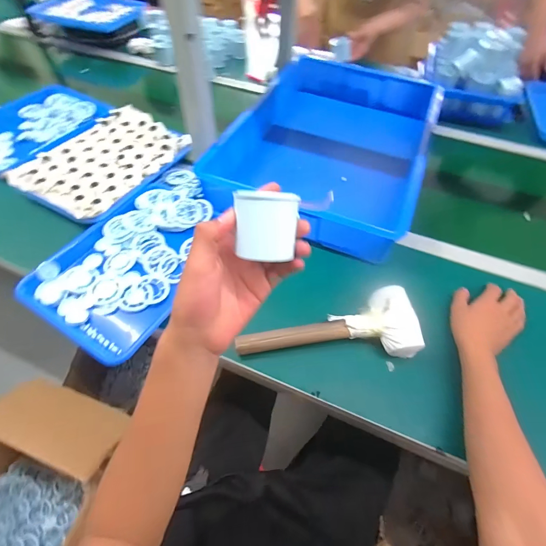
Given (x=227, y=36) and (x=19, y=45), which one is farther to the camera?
(x=19, y=45)

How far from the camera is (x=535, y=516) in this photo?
1.021 feet

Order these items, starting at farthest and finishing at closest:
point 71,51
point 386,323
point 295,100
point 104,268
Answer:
1. point 71,51
2. point 295,100
3. point 104,268
4. point 386,323

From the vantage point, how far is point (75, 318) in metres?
0.512

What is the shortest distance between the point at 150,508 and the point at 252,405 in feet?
1.141

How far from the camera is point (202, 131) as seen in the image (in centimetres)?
61.5

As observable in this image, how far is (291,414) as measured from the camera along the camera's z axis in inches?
32.97

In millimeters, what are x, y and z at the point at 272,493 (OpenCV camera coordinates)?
(-1, 365, 516)

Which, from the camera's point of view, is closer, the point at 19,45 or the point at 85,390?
the point at 85,390

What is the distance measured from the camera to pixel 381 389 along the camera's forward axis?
1.658 feet

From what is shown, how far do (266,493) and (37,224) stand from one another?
0.762 m

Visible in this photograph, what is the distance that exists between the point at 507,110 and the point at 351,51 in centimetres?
50.1

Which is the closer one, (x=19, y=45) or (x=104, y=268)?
(x=104, y=268)

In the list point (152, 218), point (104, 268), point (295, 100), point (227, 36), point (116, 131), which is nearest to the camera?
point (104, 268)

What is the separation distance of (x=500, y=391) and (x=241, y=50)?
121.2cm

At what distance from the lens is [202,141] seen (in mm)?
624

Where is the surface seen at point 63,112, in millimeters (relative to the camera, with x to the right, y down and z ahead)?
(-565, -432, 842)

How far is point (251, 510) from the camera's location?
1.605 feet

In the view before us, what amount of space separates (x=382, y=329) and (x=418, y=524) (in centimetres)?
84.9

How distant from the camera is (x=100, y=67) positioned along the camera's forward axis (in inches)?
48.52

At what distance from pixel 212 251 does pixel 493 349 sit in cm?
44.6

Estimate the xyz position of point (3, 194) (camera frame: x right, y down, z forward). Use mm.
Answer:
(-628, -183, 726)

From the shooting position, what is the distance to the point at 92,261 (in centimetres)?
57.3
